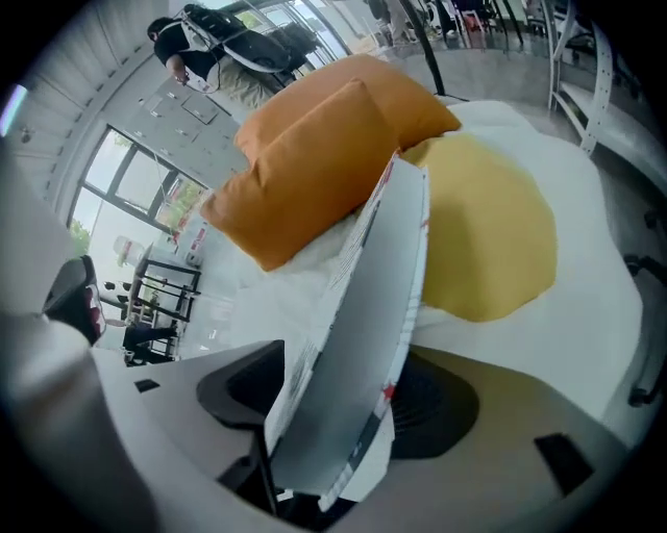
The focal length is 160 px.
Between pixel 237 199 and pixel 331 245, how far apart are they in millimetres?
182

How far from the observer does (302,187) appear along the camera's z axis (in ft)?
0.755

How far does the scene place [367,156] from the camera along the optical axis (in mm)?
220

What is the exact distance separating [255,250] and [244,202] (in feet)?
0.318

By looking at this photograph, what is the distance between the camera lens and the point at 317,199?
248 mm

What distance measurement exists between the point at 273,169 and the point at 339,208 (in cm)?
12.7

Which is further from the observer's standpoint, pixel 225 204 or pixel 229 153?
pixel 229 153

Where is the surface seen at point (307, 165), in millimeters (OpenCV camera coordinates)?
(-37, -151, 211)

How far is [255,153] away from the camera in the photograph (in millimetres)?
313

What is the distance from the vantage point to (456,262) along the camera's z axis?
160 millimetres

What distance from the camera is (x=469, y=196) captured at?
0.165 meters

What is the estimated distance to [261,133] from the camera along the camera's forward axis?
0.295 meters

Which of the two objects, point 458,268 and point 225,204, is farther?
point 225,204

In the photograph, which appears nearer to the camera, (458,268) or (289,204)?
(458,268)

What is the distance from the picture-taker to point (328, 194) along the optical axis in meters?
0.247

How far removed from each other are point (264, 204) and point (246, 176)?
0.055m

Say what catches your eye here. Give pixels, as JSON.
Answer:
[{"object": "book", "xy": [365, 332]}]

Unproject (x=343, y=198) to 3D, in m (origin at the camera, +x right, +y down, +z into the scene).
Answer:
(0.019, -0.116, 0.259)
